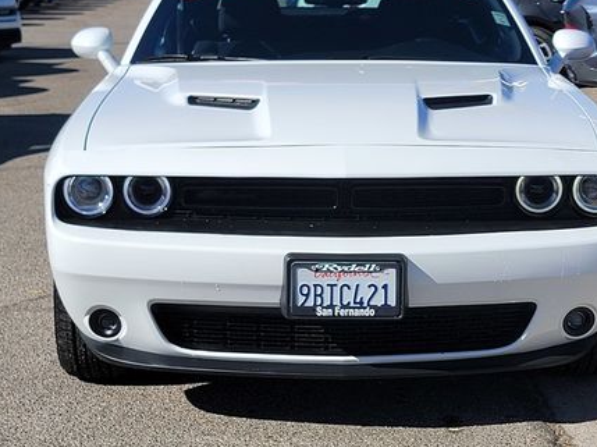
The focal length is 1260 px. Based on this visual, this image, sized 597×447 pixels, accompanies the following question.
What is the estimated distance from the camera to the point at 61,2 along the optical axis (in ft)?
120

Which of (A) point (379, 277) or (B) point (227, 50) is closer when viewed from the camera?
(A) point (379, 277)

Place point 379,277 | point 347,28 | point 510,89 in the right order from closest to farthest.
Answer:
point 379,277, point 510,89, point 347,28

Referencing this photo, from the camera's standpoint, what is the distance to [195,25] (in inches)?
218

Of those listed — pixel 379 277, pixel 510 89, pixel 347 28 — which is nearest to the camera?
pixel 379 277

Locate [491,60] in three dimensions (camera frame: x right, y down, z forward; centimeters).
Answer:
(82, -69, 528)

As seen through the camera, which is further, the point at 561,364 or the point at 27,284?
the point at 27,284

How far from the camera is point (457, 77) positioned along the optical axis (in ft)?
15.9

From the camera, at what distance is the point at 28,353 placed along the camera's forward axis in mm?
5054

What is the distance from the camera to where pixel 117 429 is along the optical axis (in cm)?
424

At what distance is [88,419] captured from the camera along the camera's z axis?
4330 millimetres

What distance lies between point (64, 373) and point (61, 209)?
1009 millimetres

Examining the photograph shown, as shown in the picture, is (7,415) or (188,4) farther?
(188,4)

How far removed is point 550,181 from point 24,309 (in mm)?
2715

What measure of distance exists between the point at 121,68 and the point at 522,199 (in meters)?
2.05

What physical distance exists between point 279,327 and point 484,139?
884mm

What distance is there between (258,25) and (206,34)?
9.0 inches

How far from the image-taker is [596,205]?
3.99 m

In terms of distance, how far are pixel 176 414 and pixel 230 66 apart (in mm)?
1498

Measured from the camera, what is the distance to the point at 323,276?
12.4 ft

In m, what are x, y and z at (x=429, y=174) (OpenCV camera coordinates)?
(0.40, -0.15, 3.83)

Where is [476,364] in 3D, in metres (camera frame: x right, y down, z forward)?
(0.57, 0.45, 4.01)

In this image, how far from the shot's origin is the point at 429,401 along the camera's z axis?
176 inches
